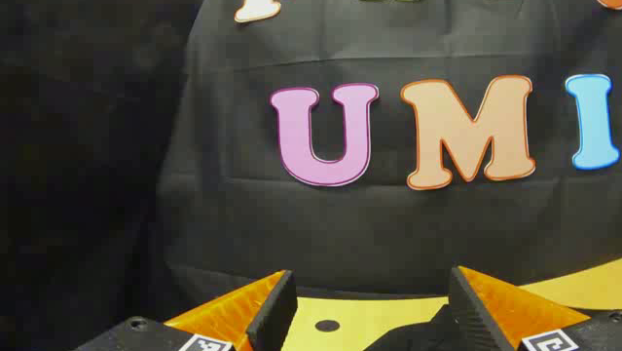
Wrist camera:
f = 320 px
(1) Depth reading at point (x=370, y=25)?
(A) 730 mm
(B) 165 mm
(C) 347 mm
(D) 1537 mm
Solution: A
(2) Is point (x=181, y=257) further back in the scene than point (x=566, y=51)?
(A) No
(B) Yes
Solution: B
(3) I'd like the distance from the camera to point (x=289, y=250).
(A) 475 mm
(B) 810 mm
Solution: B
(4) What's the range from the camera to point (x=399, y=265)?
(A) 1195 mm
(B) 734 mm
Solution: B
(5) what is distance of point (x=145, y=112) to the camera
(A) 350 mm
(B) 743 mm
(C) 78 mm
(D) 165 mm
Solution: B
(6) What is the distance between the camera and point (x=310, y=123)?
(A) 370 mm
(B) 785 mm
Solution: B
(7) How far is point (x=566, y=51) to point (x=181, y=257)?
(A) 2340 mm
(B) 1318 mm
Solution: B
